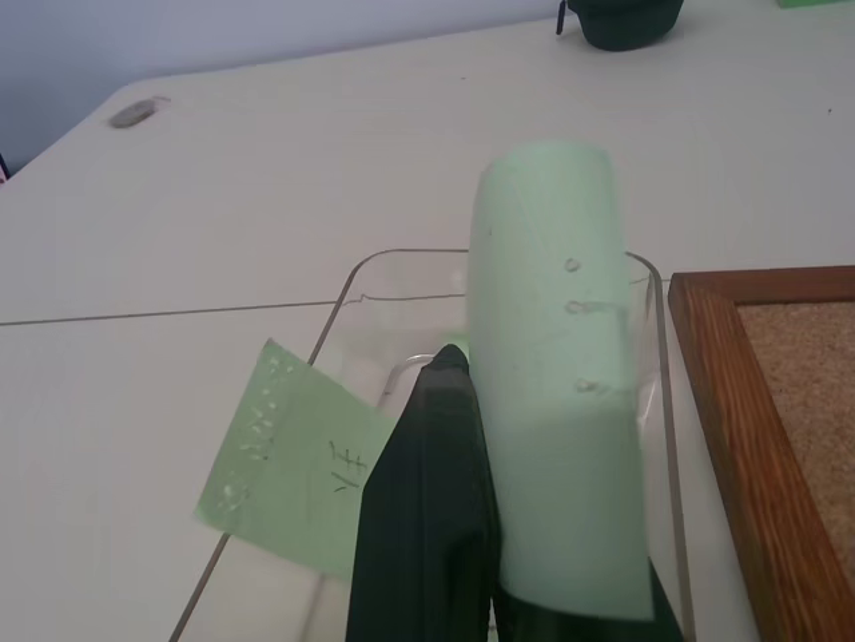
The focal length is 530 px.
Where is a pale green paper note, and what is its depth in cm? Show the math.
Position in the image: (548, 300)
Endpoints: (477, 389), (633, 378)
Apparent span = √((633 - 477)² + (389 - 378)²) = 156 px
Physical span ≈ 1.9 cm
Depth = focal length × physical span / apparent span = 530 × 1.9 / 156 = 6.5 cm
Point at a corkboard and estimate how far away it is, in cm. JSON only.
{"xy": [803, 341], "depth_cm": 17.2}
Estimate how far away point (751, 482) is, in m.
0.139
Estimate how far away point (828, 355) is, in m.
0.167
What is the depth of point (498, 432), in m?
0.062
